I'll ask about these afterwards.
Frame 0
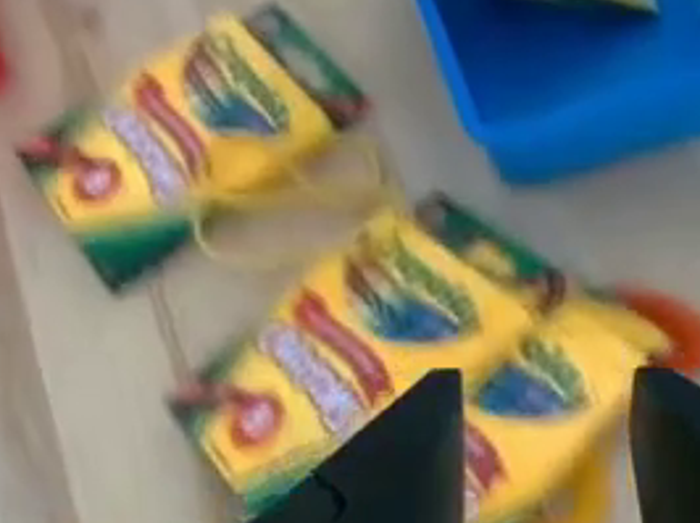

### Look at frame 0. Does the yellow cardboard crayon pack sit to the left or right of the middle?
Left

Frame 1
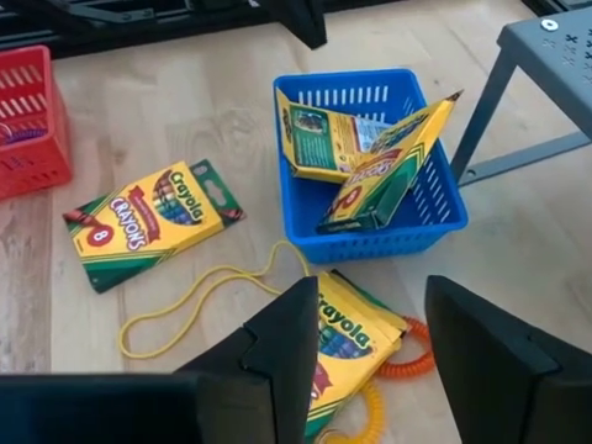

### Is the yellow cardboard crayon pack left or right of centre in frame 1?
Left

